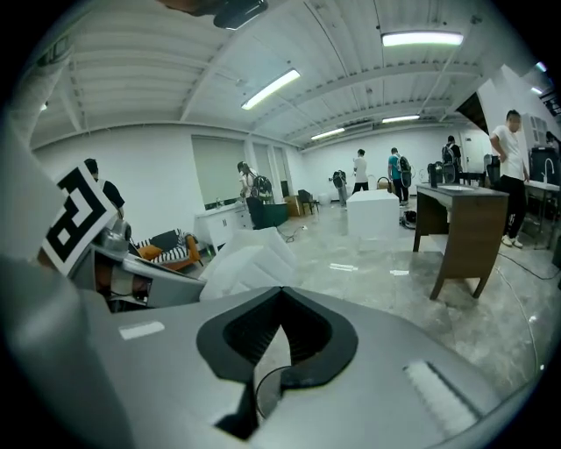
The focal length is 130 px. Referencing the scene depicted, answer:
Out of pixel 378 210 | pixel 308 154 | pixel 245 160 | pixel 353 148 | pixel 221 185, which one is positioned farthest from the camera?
pixel 308 154

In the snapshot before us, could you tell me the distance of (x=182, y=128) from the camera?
6.628ft

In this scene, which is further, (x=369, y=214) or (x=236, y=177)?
(x=236, y=177)

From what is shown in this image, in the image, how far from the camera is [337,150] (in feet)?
15.16

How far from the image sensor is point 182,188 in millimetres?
2159

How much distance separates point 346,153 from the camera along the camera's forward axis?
446.9 cm

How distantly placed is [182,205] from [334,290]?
9.002 ft

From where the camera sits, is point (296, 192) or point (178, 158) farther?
point (296, 192)

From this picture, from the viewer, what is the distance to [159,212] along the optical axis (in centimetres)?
183.8

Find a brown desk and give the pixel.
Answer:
(465, 229)

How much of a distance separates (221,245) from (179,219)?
0.94 meters

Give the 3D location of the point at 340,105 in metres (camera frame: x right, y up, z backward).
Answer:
(1.549, 3.064, -2.660)

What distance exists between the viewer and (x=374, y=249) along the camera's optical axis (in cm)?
142.6

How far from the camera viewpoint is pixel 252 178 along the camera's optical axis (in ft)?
7.17

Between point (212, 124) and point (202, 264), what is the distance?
2.90m

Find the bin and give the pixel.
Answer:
(249, 262)

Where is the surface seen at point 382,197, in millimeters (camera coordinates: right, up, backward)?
(1440, 344, -1615)

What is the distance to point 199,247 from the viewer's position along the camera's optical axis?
2.43 m

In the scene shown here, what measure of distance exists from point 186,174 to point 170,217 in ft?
2.91
